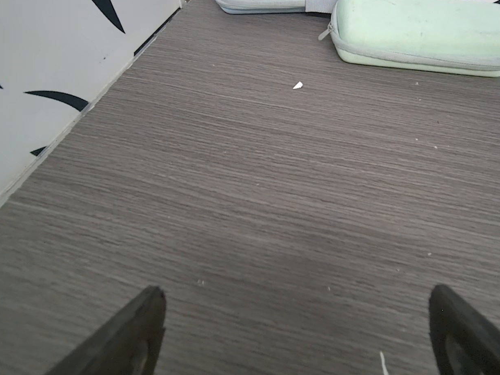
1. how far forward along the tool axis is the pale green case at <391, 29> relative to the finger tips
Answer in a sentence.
In the gripper's forward direction, the gap from the tips to the pale green case at <391, 29> measures 20.6 centimetres.
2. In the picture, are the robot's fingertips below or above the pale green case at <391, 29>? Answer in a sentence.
In the picture, the robot's fingertips are below the pale green case at <391, 29>.
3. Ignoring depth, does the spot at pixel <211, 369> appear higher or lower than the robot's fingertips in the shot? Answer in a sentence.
In the shot, the spot at pixel <211, 369> appears lower than the robot's fingertips.
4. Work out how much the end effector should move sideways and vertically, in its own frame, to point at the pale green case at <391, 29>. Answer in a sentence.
To line the gripper up with the pale green case at <391, 29> in its own frame, it should move 9.6 centimetres to the right and 6.9 centimetres up.
